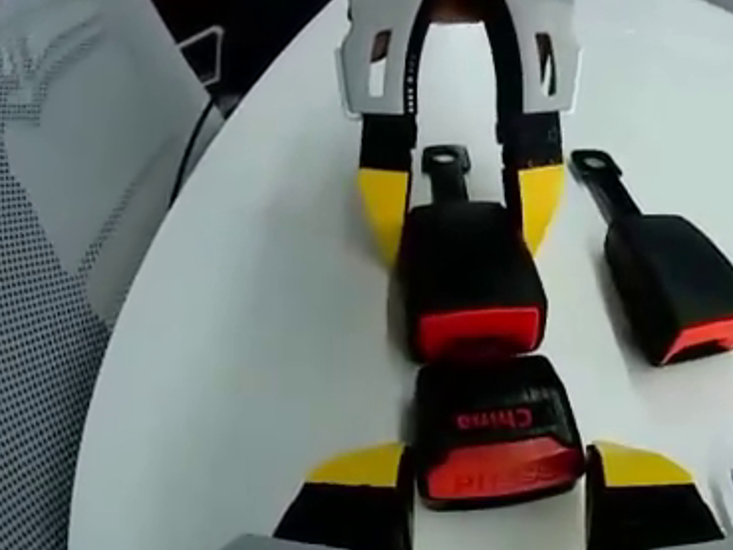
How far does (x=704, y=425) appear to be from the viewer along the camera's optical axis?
116mm

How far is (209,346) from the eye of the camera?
0.179 m

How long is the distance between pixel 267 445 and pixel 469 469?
0.076 metres

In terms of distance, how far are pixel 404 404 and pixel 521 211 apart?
0.310ft

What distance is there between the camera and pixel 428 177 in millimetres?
237

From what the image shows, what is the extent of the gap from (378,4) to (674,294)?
16.1 centimetres

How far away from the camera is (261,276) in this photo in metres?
0.204

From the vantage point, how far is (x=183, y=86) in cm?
28.1

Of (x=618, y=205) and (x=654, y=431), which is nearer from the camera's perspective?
(x=654, y=431)

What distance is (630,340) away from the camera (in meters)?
0.148

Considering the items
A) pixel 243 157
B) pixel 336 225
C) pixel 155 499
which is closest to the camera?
pixel 155 499

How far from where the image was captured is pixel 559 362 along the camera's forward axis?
5.87 inches

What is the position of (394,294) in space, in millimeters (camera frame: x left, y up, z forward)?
(-12, -9, 185)

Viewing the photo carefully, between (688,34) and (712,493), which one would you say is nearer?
(712,493)

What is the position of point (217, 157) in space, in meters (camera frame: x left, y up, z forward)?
(0.116, 0.085, 0.296)

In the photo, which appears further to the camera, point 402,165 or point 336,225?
point 336,225

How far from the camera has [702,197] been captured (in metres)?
0.203

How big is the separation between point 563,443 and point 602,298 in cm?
8.9

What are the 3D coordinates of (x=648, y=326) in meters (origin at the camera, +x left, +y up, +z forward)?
(-0.108, -0.021, 0.136)

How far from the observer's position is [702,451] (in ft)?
0.358

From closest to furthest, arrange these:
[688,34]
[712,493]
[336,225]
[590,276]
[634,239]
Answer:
1. [712,493]
2. [634,239]
3. [590,276]
4. [336,225]
5. [688,34]

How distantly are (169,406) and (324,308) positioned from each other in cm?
8.2

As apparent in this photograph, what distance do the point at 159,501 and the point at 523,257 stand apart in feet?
0.565
